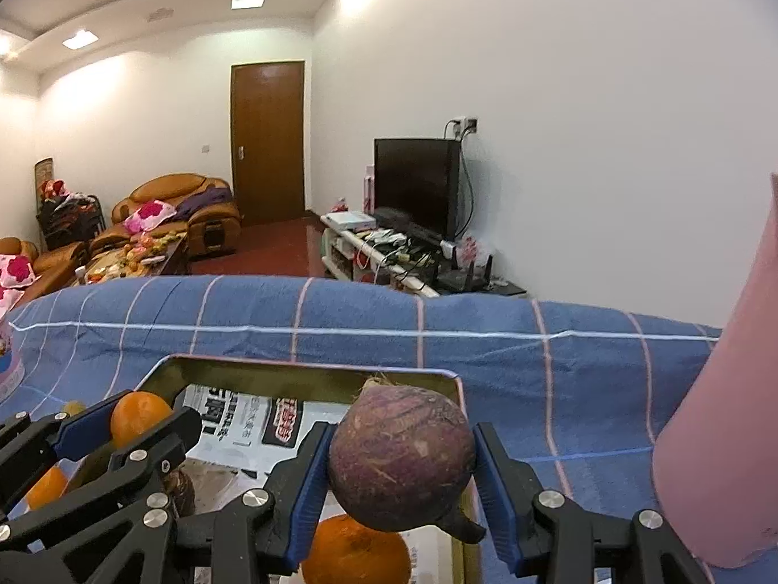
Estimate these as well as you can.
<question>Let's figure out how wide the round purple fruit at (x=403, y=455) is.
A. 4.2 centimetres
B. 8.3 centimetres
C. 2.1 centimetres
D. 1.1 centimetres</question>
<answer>A.</answer>
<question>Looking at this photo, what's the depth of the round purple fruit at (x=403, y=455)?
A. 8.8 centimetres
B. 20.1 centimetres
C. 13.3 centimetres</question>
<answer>A.</answer>
